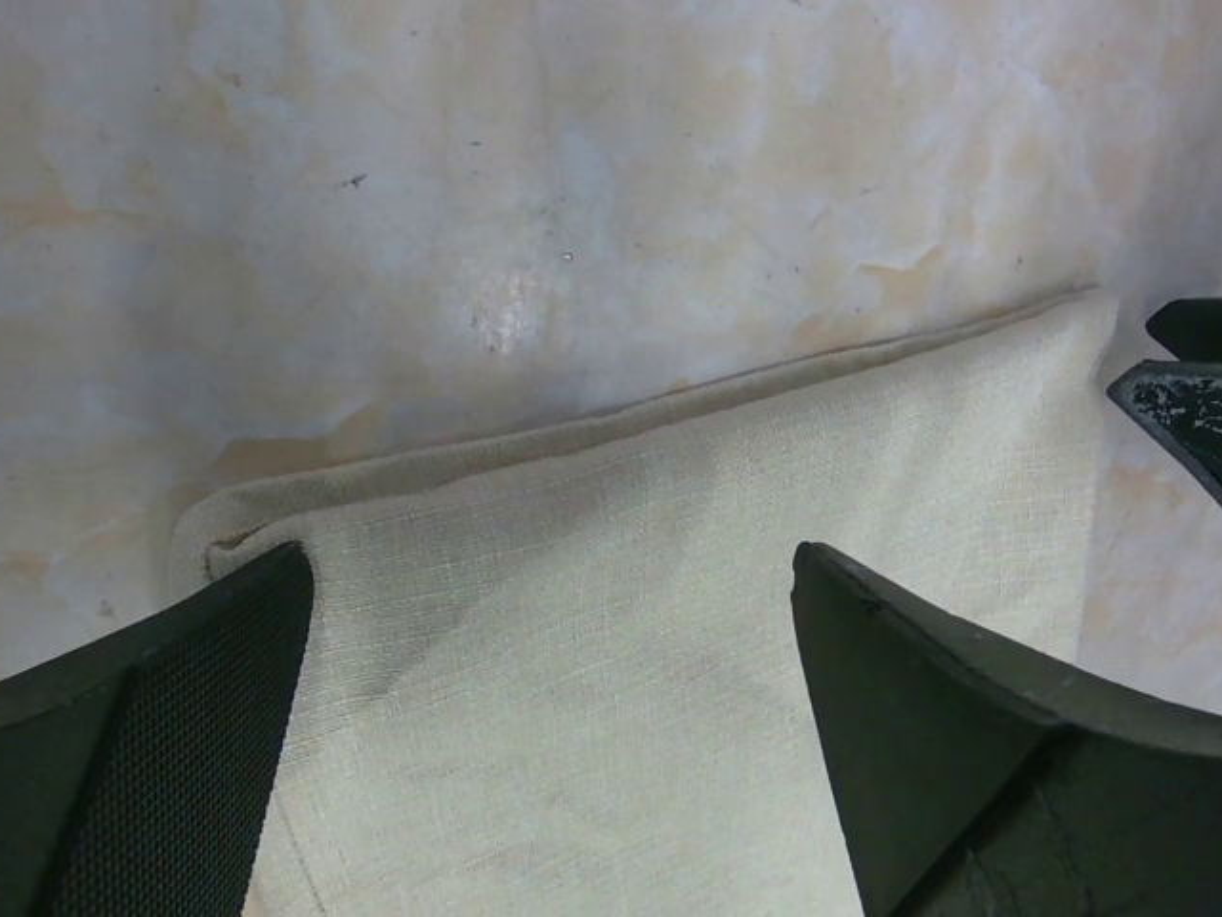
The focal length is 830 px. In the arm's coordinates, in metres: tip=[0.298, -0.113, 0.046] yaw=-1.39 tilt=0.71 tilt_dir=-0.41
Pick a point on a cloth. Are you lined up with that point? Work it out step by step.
Cloth: pixel (552, 753)
Going straight down, the gripper lands at: (500, 520)
Offset right in the picture: about 0.015 m
Offset up in the picture: about -0.066 m
Picture right, in the arm's axes = (cos(yaw), sin(yaw)) = (cos(-1.39), sin(-1.39)) = (0.180, -0.984)
Picture up, in the arm's axes = (-sin(yaw), cos(yaw)) = (0.984, 0.180)
Move = offset right * picture right + offset up * picture up = 0.015 * (0.180, -0.984) + (-0.066) * (0.984, 0.180) = (-0.062, -0.027) m
Target = tip + move = (0.298, -0.113) + (-0.062, -0.027) = (0.236, -0.140) m
Distance to move = sqrt((-0.062)^2 + (-0.027)^2) = 0.068 m
Lined up (within 0.02 m)? 0.068 >= 0.02, so no
